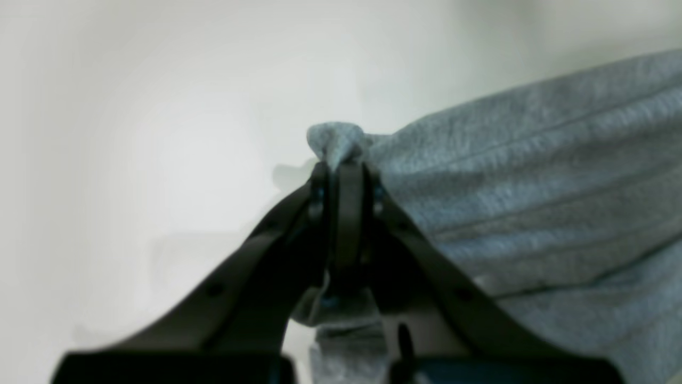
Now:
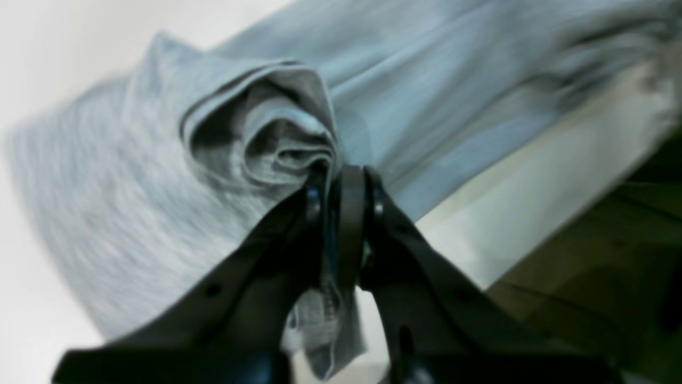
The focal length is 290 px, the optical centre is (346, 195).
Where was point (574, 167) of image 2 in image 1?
out of view
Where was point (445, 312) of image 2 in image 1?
on the gripper
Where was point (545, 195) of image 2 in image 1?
out of view
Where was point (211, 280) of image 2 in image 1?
on the gripper
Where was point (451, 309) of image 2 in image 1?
on the gripper
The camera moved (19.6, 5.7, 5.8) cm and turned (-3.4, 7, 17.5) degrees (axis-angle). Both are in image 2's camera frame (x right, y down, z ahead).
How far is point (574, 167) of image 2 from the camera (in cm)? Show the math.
Match in image 1: out of view, so can't triangulate
Estimated depth ≈ 23.5 cm
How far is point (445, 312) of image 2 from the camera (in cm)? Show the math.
Match in image 1: it moves with the camera, so can't triangulate
Estimated depth ≈ 5.7 cm
